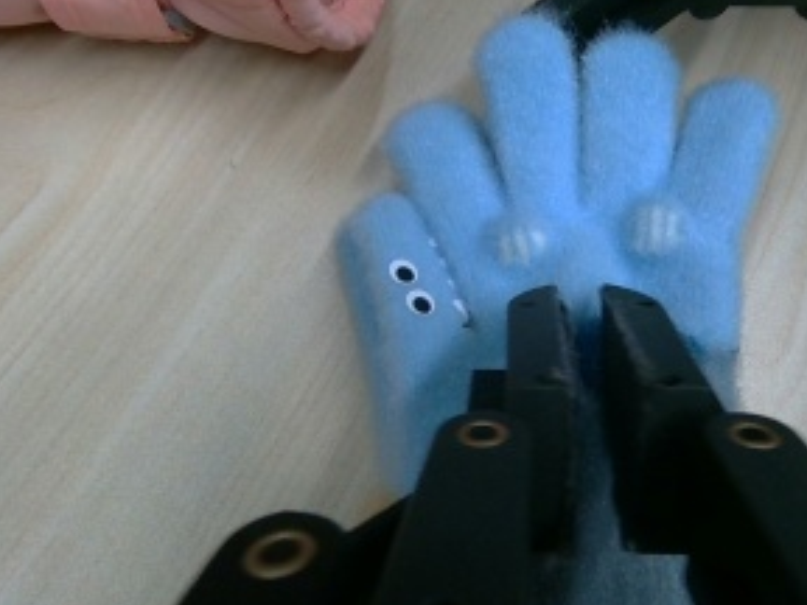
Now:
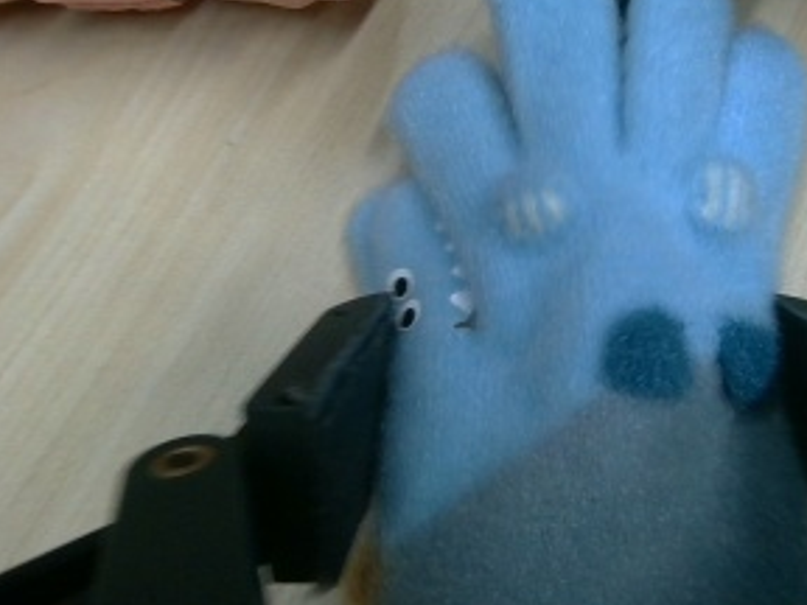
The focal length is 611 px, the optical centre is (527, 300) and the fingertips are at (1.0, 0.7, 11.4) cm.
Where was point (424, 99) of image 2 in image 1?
[424, 139]
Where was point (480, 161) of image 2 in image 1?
[478, 202]
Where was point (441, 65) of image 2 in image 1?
[438, 115]
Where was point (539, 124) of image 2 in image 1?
[523, 182]
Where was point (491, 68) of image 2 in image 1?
[480, 125]
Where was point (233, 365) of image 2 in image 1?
[237, 359]
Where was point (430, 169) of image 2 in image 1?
[429, 198]
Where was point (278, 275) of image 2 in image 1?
[278, 281]
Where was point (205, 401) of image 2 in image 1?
[211, 391]
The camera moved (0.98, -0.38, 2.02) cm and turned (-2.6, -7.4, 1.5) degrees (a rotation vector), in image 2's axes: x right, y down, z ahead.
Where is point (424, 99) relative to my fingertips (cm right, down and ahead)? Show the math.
Match in image 1: (424, 139)
Lens distortion: small
Corrected for the turn = (424, 139) rotated by (2.6, 7.4, -1.5) degrees = (499, 113)
Parallax in x = 499 - 424 = 75 px
Pixels from centre = 499 - 527 = -28 px
Depth = (focal length * move right - pixels from centre * move ahead) / parallax = (611 * 0.98 - (-28) * 2.02) / 75 = (598.78 - (-56.56)) / 75 = 655.34 / 75 = 8.7 cm
Right of the camera = (x - centre x) * depth / focal length = (424 - 527) * 8.7 / 611 = -1.5 cm
Down from the camera = (y - centre y) * depth / focal length = (99 - 300) * 8.7 / 611 = -2.9 cm
From the fingertips = (right, down, depth) - fingertips = (-1.5, -2.9, 8.7) - (1.0, 0.7, 11.4) = (-2.5, -3.6, -2.7) cm
Between the fingers? no
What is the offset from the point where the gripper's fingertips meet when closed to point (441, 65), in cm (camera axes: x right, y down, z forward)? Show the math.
Match in image 1: (438, 115)
Lens distortion: small
Corrected for the turn = (438, 115) rotated by (2.6, 7.4, -1.5) degrees = (512, 88)
Parallax in x = 512 - 441 = 71 px
Pixels from centre = 512 - 527 = -15 px
Depth = (focal length * move right - pixels from centre * move ahead) / parallax = (611 * 0.98 - (-15) * 2.02) / 71 = (598.78 - (-30.3)) / 71 = 629.08 / 71 = 8.9 cm
Right of the camera = (x - centre x) * depth / focal length = (441 - 527) * 8.9 / 611 = -1.3 cm
Down from the camera = (y - centre y) * depth / focal length = (65 - 300) * 8.9 / 611 = -3.4 cm
From the fingertips = (right, down, depth) - fingertips = (-1.3, -3.4, 8.9) - (1.0, 0.7, 11.4) = (-2.3, -4.1, -2.5) cm
Between the fingers? no
